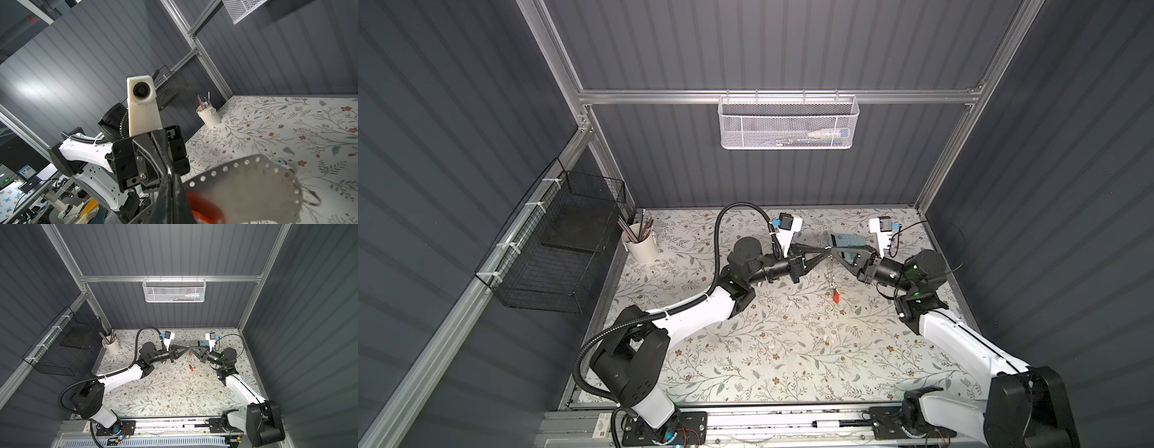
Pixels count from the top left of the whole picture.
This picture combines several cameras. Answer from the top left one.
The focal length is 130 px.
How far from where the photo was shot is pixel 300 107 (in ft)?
1.431

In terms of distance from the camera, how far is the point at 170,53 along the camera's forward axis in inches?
30.82

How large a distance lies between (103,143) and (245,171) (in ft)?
1.143

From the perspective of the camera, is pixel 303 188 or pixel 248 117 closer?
pixel 303 188

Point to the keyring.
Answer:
(317, 202)

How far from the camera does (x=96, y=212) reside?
0.744m

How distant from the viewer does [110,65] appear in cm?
71.1

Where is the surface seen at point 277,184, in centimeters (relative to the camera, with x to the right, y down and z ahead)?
(9.5, 6.4, 11.3)

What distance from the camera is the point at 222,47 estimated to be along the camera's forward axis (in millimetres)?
669

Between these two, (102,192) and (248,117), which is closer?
(102,192)

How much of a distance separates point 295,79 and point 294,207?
0.546 metres

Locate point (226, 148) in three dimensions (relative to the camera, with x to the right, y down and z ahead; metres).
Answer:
(0.228, 0.154, 0.528)

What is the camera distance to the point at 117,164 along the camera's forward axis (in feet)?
0.527

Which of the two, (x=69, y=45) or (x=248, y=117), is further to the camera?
(x=69, y=45)

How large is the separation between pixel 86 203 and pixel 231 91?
1.510 metres

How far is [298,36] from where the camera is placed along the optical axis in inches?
15.23

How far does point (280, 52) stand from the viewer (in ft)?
1.507

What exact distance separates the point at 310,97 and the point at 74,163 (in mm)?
812
